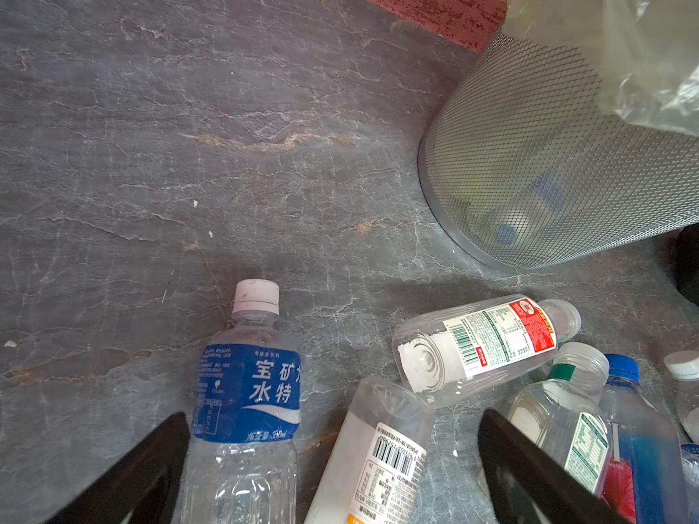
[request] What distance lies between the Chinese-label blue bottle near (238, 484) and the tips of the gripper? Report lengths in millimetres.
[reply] 126 millimetres
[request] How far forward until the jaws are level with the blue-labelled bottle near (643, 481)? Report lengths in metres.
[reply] 0.073 metres
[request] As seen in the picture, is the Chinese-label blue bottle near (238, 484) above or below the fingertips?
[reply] Below
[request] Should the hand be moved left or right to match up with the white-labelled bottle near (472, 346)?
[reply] Right
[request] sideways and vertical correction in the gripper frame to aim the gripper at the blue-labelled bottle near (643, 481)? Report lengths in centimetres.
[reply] 25.3 centimetres to the right, then 16.8 centimetres down
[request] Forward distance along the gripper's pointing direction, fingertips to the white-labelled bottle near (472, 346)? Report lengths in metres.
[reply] 0.098 metres
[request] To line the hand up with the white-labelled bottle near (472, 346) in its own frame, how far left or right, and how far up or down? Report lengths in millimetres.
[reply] 100 millimetres to the right, then 56 millimetres down
